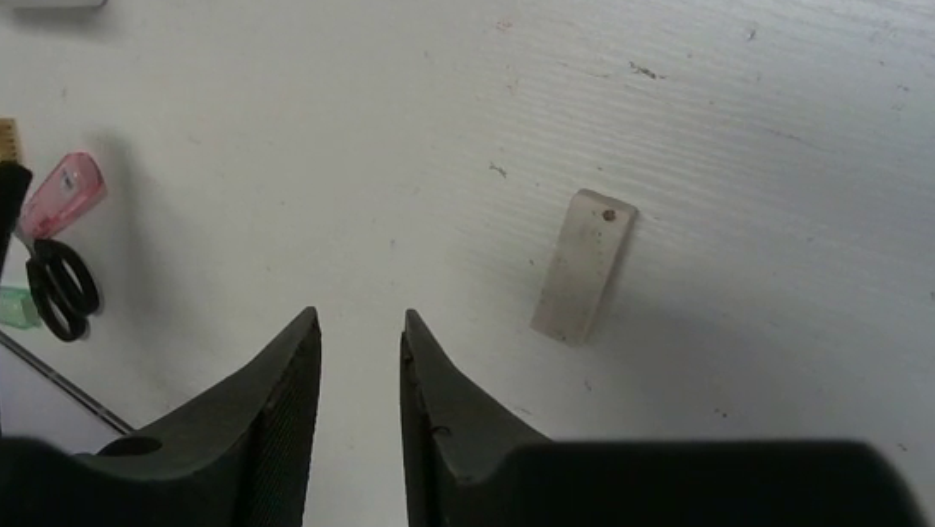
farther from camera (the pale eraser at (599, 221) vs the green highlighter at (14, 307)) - The green highlighter.
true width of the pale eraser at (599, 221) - 0.8 in.
